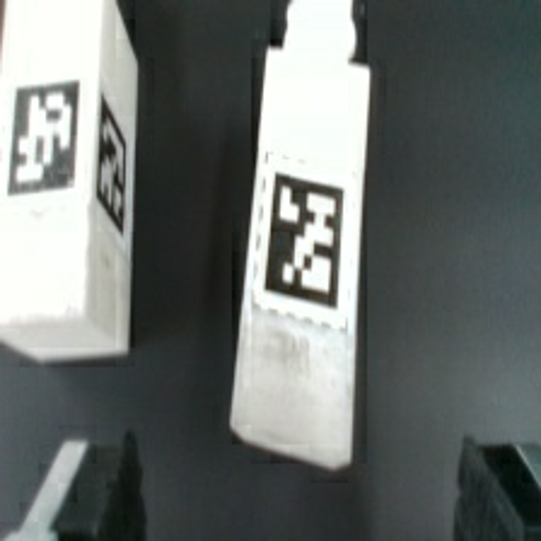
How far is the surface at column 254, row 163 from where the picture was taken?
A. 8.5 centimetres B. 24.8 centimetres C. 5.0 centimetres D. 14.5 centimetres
D
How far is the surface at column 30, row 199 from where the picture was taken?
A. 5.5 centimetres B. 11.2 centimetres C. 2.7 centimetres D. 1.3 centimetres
B
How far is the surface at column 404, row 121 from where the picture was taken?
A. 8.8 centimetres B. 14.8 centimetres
B
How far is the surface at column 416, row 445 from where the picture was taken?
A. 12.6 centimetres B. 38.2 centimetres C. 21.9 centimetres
A
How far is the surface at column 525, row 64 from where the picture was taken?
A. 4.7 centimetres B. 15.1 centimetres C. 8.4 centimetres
B
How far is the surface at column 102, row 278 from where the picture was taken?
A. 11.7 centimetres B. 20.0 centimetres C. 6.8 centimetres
A
